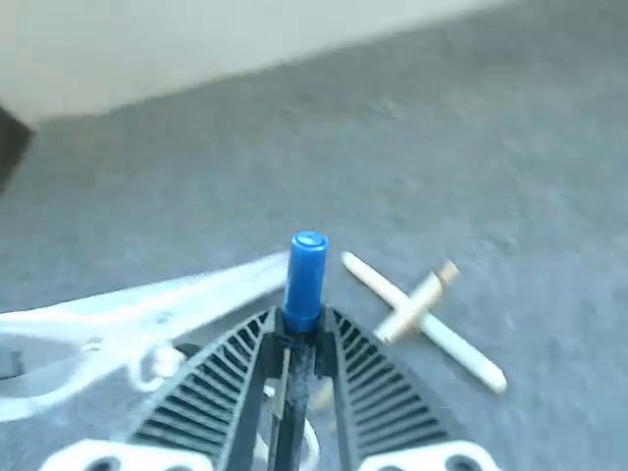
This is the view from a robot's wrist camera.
[request] Give me the depth of the spot at pixel [277, 167].
Options: 43.9 centimeters | 90.4 centimeters
[reply] 43.9 centimeters
[request] What depth does the camera see the blue-capped pen @ [305, 276] at?
Options: 26.3 centimeters | 12.2 centimeters
[reply] 12.2 centimeters
[request] Work out which of the crossed pencils @ [422, 314] and the spot at pixel [583, 430] is closer to the camera.
Options: the crossed pencils @ [422, 314] | the spot at pixel [583, 430]
[reply] the spot at pixel [583, 430]
[request] which is nearer, the spot at pixel [104, 123] or the spot at pixel [135, 252]
Options: the spot at pixel [104, 123] | the spot at pixel [135, 252]
[reply] the spot at pixel [135, 252]
